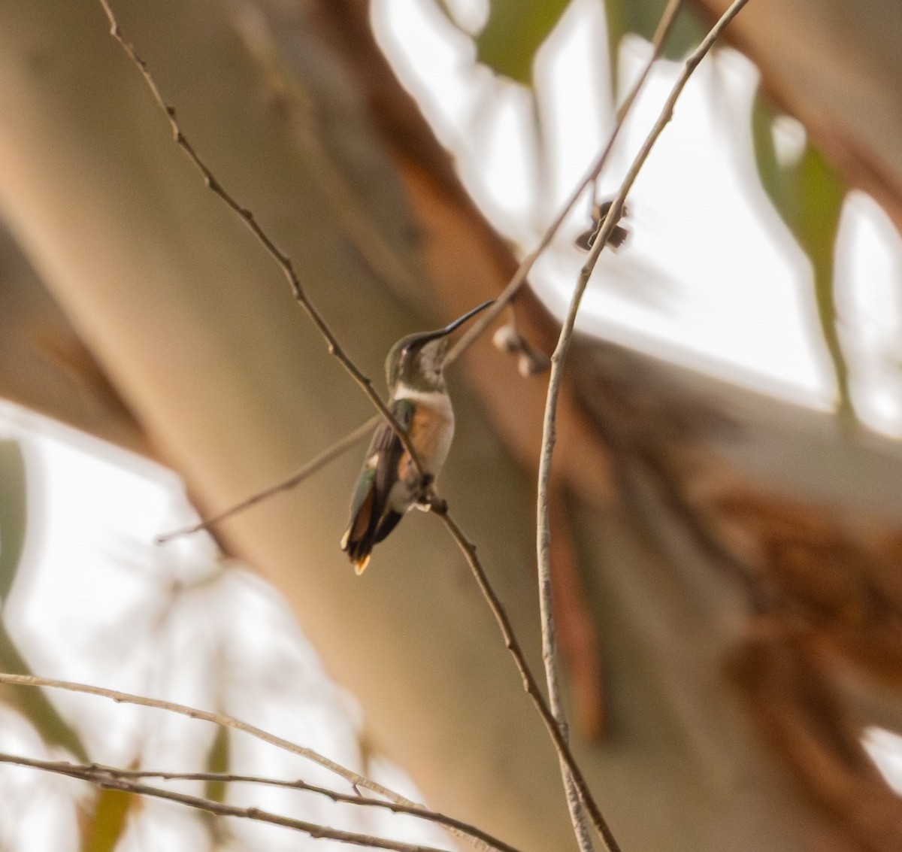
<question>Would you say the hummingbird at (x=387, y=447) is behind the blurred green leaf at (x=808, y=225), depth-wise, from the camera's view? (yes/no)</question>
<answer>No</answer>
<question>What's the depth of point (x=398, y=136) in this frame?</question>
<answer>46.7 centimetres</answer>
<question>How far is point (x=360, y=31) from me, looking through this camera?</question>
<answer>47.1 centimetres</answer>
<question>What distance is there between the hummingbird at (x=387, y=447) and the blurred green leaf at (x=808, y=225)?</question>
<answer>22.6 centimetres</answer>
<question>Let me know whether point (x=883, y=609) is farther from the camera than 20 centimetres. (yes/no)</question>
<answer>Yes</answer>
